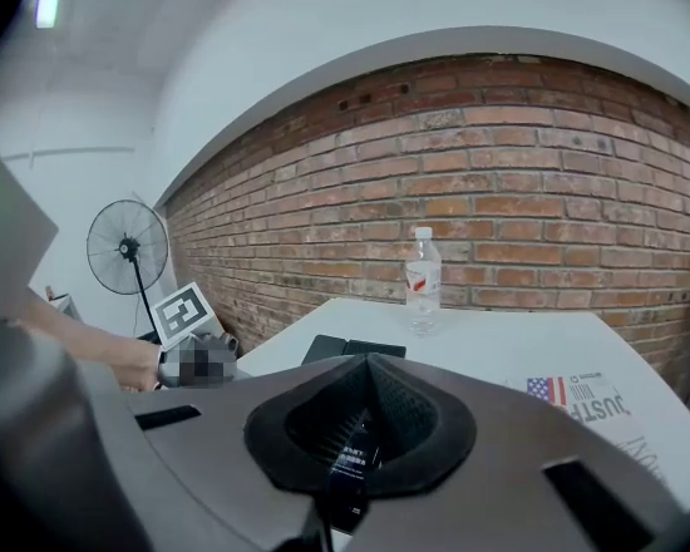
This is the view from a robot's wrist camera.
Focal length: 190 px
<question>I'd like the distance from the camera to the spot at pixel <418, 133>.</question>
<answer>39.4 cm.</answer>
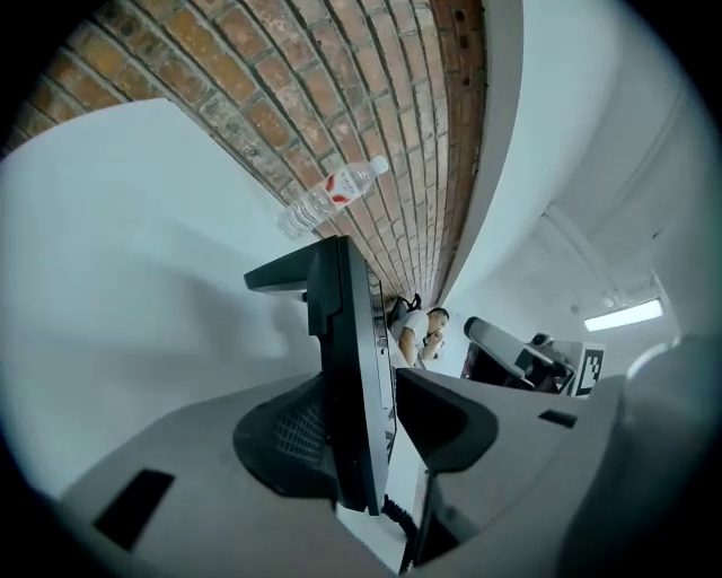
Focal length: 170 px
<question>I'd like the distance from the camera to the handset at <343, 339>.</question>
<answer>9.4 cm.</answer>
